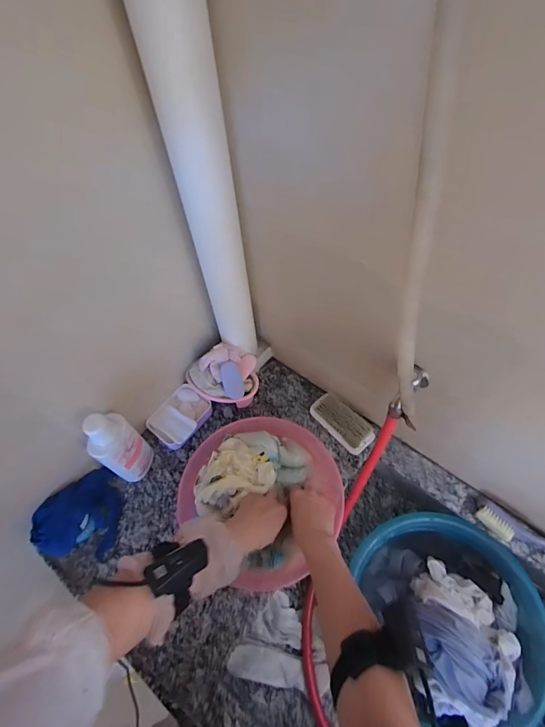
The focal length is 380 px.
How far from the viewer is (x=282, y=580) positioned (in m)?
0.589

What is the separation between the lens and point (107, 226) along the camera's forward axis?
58.4 cm

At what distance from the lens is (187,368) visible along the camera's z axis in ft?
2.676

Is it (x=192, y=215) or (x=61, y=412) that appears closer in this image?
(x=192, y=215)

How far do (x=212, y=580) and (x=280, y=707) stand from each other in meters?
0.451

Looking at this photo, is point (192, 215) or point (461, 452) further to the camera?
point (461, 452)

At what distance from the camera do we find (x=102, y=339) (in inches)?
25.29

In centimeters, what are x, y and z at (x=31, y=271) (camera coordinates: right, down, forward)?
(-31.6, -12.0, 49.5)

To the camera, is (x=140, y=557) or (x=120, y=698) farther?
(x=120, y=698)

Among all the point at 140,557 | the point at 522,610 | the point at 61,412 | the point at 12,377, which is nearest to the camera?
the point at 140,557

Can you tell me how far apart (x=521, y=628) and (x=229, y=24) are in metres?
1.002

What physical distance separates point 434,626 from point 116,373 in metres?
0.685

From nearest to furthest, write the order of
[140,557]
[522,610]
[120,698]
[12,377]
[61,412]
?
[140,557]
[12,377]
[61,412]
[522,610]
[120,698]

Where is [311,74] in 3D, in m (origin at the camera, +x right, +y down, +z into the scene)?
(0.044, -0.322, 0.423)

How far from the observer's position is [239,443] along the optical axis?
671 mm

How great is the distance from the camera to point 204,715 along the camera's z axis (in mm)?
580

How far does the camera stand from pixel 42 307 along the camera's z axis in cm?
53.1

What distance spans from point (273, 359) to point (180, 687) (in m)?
0.620

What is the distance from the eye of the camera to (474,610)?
667mm

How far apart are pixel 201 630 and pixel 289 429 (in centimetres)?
36.4

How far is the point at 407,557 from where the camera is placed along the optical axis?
0.758 meters

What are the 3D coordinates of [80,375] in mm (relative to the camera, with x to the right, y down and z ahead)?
(-317, 19, 625)

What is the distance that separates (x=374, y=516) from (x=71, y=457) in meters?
0.657
